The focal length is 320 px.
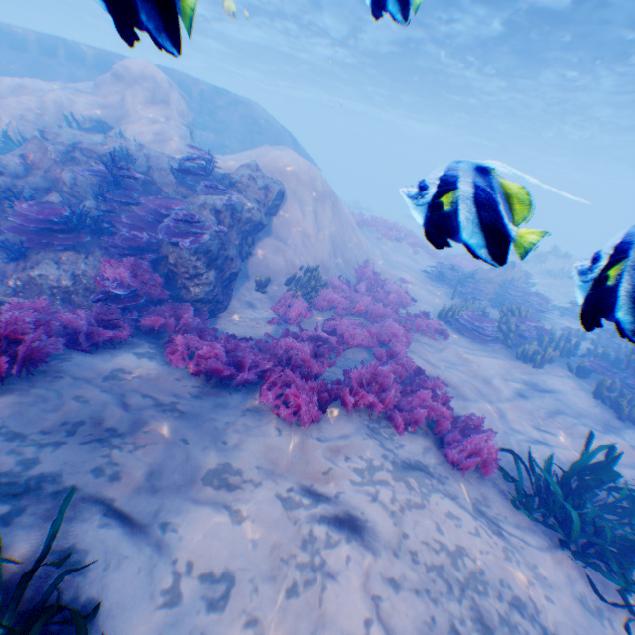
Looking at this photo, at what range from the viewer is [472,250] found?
1.63 m

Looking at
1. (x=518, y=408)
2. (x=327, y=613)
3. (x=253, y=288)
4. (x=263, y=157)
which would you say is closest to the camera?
(x=327, y=613)

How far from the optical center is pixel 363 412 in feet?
17.9

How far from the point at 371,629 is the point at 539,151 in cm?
5847

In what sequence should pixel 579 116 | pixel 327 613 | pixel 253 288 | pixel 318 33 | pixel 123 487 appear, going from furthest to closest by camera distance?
pixel 579 116 → pixel 318 33 → pixel 253 288 → pixel 123 487 → pixel 327 613

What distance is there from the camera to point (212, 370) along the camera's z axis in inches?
195

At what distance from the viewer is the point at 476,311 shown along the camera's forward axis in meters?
12.8

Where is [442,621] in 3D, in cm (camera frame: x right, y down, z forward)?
(116, 283, 295)

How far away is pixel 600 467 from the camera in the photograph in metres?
4.75

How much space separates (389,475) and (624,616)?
3.26m

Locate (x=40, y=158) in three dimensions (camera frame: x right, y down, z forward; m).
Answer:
(-6.81, -3.91, 7.80)

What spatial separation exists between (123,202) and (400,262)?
13089 mm

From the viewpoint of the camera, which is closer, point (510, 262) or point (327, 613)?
point (327, 613)

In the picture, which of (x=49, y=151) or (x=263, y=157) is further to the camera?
(x=263, y=157)

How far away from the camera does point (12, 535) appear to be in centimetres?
234

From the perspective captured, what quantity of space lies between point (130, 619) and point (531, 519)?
17.2ft

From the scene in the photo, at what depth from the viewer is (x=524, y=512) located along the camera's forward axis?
4.58 metres

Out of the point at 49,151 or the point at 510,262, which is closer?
the point at 49,151

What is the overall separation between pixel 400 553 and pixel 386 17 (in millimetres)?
26468

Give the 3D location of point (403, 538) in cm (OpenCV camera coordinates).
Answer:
(95, 245, 353)

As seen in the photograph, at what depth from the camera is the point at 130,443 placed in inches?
133

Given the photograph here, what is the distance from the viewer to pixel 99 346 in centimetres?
526

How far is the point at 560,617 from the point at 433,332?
23.9ft
